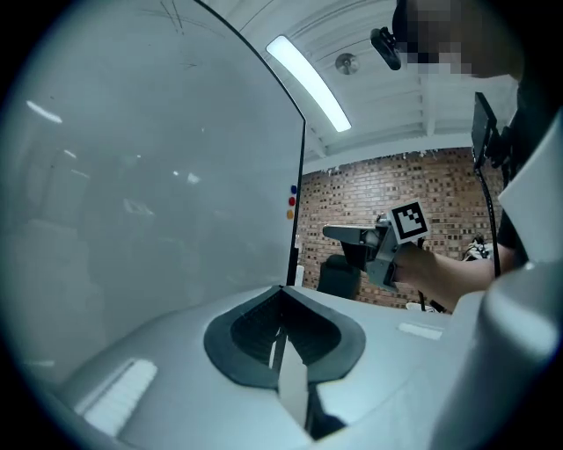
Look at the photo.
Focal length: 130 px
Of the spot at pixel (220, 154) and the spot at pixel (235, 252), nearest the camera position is the spot at pixel (220, 154).
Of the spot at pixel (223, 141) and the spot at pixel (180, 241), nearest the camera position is the spot at pixel (180, 241).
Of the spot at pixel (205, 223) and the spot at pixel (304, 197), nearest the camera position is the spot at pixel (205, 223).
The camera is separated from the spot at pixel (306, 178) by 237.5 cm.
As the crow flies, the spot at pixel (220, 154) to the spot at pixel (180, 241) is 16.2 cm.
